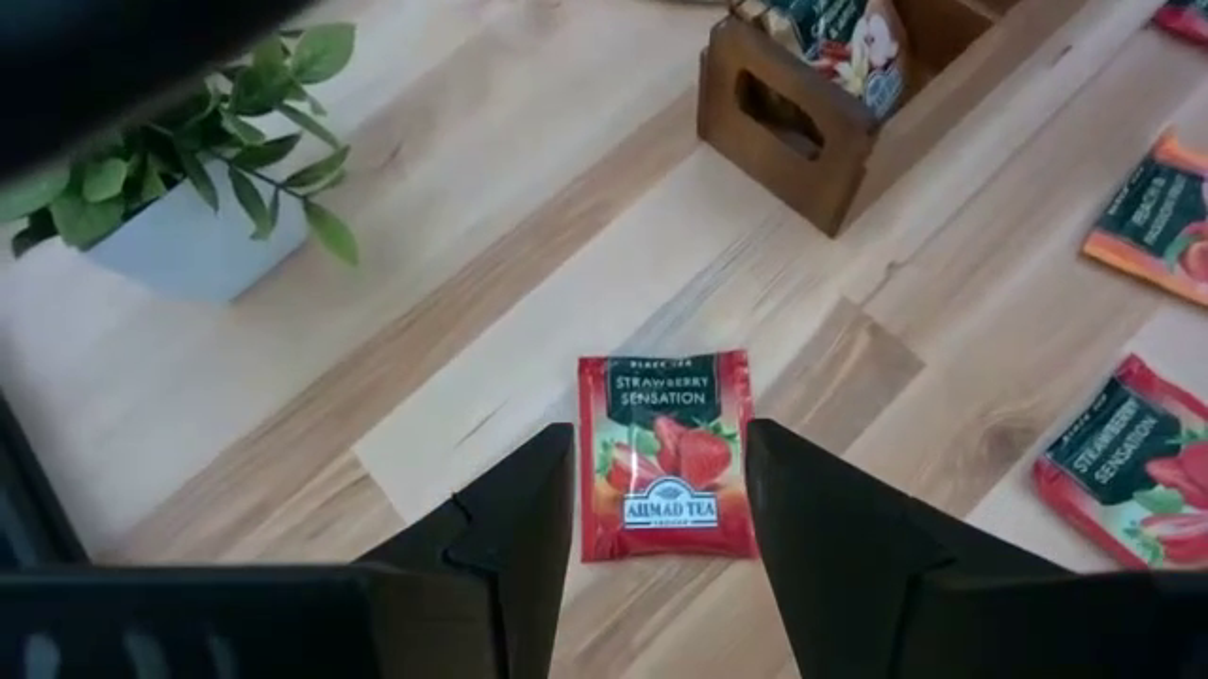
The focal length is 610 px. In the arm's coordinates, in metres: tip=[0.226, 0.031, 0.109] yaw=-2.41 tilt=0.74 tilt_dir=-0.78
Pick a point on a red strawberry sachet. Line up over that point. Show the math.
Red strawberry sachet: at (665, 459)
Going straight down, the gripper lands at: (654, 522)
Offset right in the picture ≈ 0.004 m
Offset up in the picture ≈ 0.022 m
Picture right, in the arm's axes = (cos(yaw), sin(yaw)) = (cos(-2.41), sin(-2.41)) = (-0.744, -0.668)
Picture up, in the arm's axes = (-sin(yaw), cos(yaw)) = (0.668, -0.744)
Move = offset right · picture right + offset up · picture up = 0.004 · (-0.744, -0.668) + 0.022 · (0.668, -0.744) = (0.012, -0.019) m
Goal = tip + move = (0.226, 0.031) + (0.012, -0.019) = (0.238, 0.012) m
Distance to move = √(0.012² + (-0.019)²) = 0.022 m
Already lined up (within 0.02 m)? 0.022 ≥ 0.02, so no
